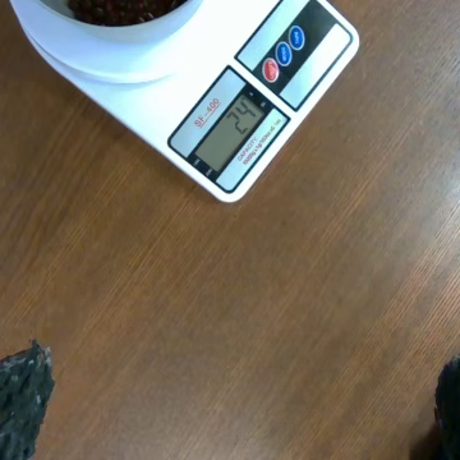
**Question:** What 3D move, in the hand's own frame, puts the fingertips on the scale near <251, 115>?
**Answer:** 0.000 meters right, then 0.018 meters up, then 0.218 meters forward

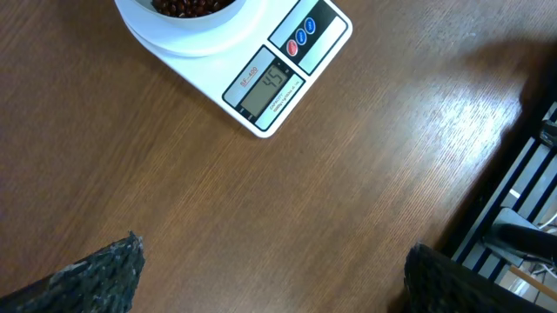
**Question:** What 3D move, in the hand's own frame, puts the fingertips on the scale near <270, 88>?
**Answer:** 0.008 meters left, then 0.010 meters up, then 0.213 meters forward

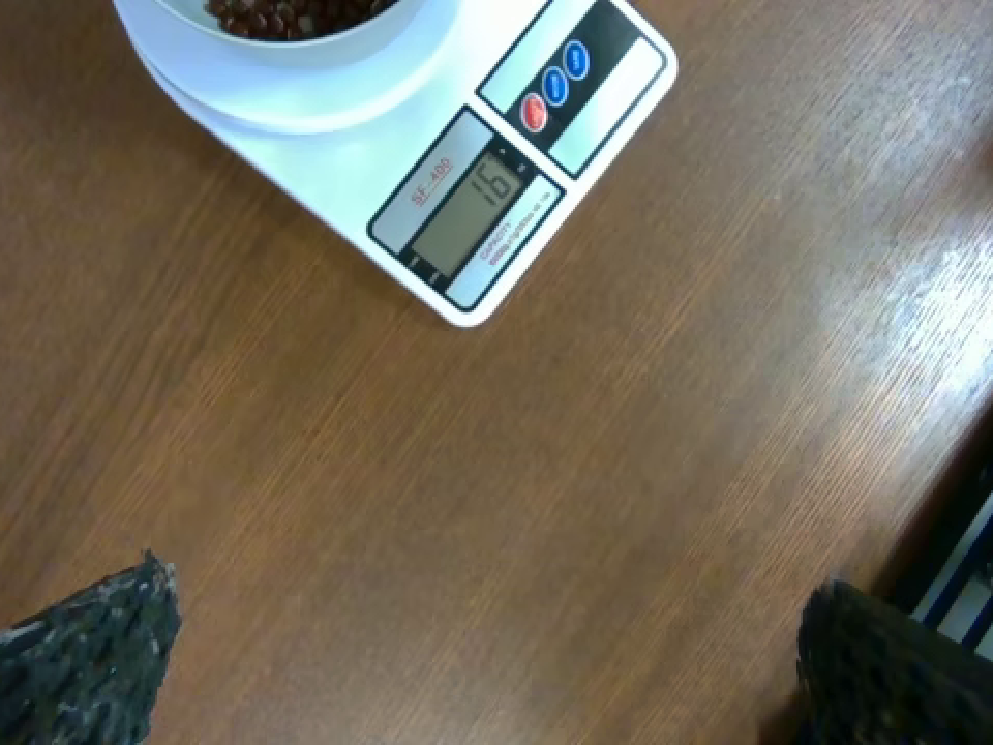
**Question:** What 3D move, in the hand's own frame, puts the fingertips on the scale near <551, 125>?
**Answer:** 0.022 meters right, then 0.042 meters up, then 0.230 meters forward

